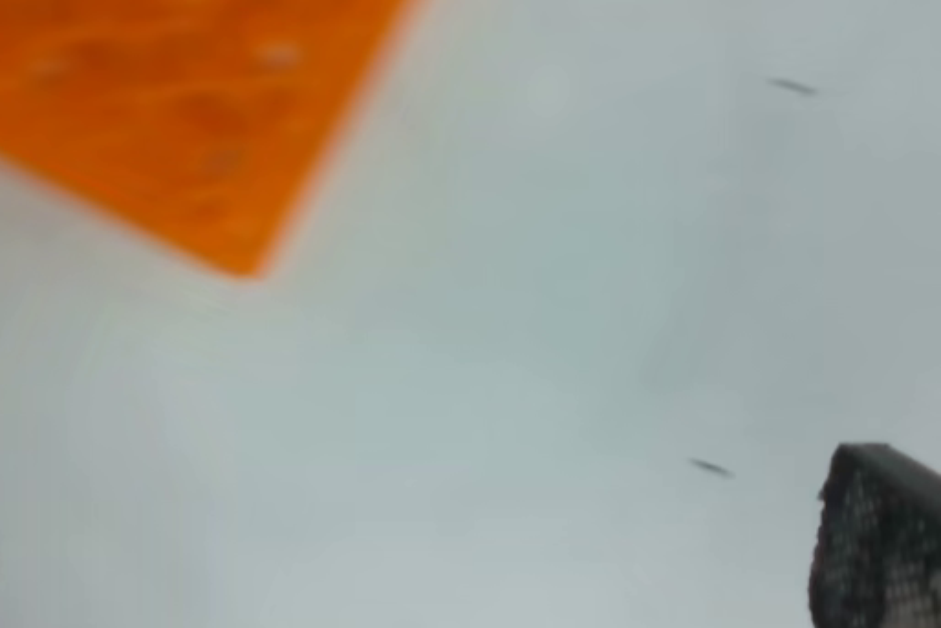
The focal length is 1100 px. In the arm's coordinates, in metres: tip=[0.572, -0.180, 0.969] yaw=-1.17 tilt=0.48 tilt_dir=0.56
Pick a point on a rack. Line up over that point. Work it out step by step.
Rack: pixel (156, 2)
Where the gripper would land: (425, 396)
Gap right in the image ~ -0.081 m
Gap up in the image ~ 0.123 m
Image right, in the arm's axes = (cos(yaw), sin(yaw)) = (cos(-1.17), sin(-1.17)) = (0.390, -0.921)
Image up, in the arm's axes = (-sin(yaw), cos(yaw)) = (0.921, 0.390)
Move = gap right * image right + gap up * image up = -0.081 * (0.390, -0.921) + 0.123 * (0.921, 0.390) = (0.082, 0.123) m
Target = tip + move = (0.572, -0.180) + (0.082, 0.123) = (0.654, -0.057) m
Distance to move = sqrt(0.082**2 + 0.123**2) = 0.148 m
Lined up before moving (within 0.02 m)? 0.148 >= 0.02, so no
